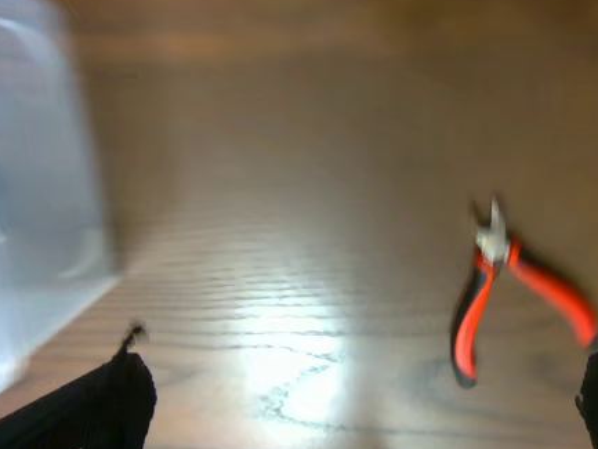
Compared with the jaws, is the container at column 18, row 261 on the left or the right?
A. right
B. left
B. left
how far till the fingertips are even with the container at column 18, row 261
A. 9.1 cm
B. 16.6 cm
B. 16.6 cm
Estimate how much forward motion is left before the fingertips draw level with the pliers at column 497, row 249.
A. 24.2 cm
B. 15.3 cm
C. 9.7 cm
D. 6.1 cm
B. 15.3 cm
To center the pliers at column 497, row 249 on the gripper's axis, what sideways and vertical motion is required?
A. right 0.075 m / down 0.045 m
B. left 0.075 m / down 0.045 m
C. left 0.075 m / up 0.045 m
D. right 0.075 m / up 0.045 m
A. right 0.075 m / down 0.045 m
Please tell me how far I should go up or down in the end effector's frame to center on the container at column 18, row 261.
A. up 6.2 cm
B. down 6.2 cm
B. down 6.2 cm
